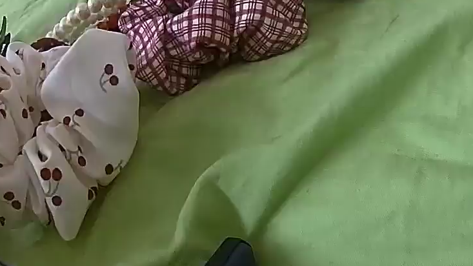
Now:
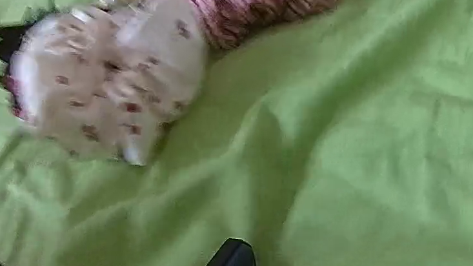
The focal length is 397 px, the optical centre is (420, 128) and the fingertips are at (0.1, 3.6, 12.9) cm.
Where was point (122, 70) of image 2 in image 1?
[47, 125]
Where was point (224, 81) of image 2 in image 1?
[170, 135]
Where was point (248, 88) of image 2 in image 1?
[195, 146]
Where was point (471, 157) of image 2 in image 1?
[462, 243]
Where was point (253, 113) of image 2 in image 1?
[195, 182]
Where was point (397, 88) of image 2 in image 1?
[374, 150]
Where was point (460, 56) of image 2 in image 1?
[451, 107]
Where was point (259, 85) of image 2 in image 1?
[207, 143]
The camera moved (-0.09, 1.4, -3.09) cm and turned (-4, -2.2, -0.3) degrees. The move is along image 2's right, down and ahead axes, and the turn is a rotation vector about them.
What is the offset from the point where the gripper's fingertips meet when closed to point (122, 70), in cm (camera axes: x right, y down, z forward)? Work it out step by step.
Match in image 1: (47, 125)
Lens distortion: too large to triangulate
Depth by eye ≈ 11.7 cm
Right of the camera ≈ -11.1 cm
Down from the camera ≈ -2.2 cm
Offset = (right, down, depth) - fingertips = (-11.1, -2.2, 11.7) - (0.1, 3.6, 12.9) = (-11.2, -5.8, -1.2) cm
Between the fingers? no
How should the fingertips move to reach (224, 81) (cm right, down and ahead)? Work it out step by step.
Match in image 1: (170, 135)
Lens distortion: too large to triangulate
Depth by eye ≈ 15.7 cm
Right of the camera ≈ -8.5 cm
Down from the camera ≈ -2.0 cm
Offset = (right, down, depth) - fingertips = (-8.5, -2.0, 15.7) - (0.1, 3.6, 12.9) = (-8.6, -5.6, 2.8) cm
Between the fingers? no
